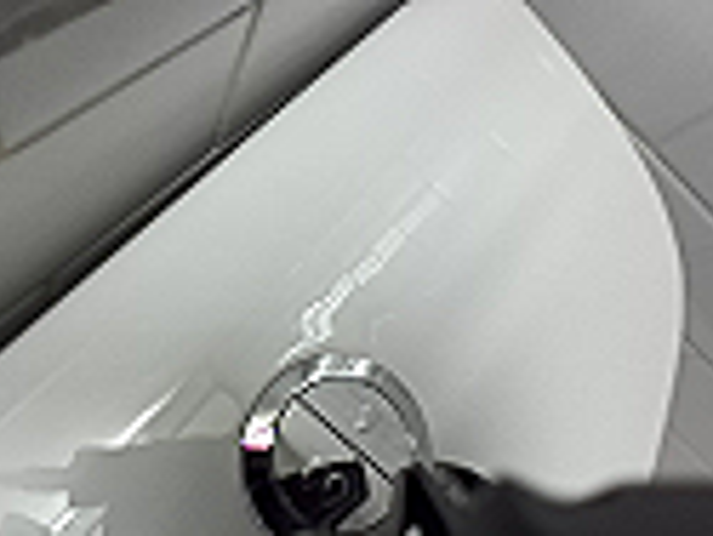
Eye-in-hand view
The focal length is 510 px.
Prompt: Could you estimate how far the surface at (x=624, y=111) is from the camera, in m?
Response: about 0.29 m

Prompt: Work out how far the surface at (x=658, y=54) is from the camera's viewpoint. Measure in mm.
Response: about 266 mm

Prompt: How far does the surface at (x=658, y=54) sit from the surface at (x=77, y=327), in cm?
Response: about 30 cm

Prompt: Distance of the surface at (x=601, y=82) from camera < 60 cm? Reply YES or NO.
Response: YES

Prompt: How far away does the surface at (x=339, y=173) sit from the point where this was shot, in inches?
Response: about 10 in

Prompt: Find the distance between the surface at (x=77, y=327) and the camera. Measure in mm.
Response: about 185 mm

